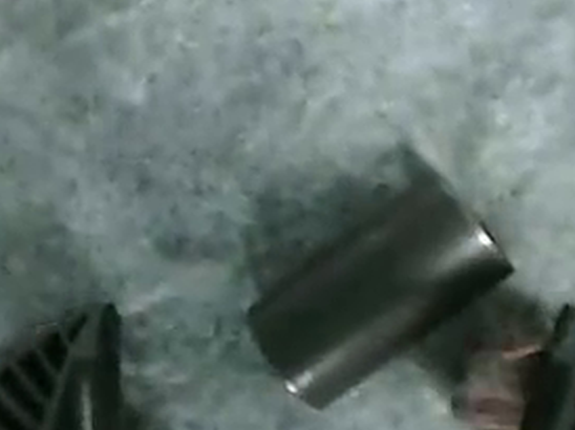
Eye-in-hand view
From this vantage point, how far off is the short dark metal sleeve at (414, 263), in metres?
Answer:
Maybe 0.122 m.
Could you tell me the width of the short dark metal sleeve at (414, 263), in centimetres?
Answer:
That'd be about 1.7 cm.
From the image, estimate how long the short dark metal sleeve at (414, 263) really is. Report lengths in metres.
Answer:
around 0.033 m
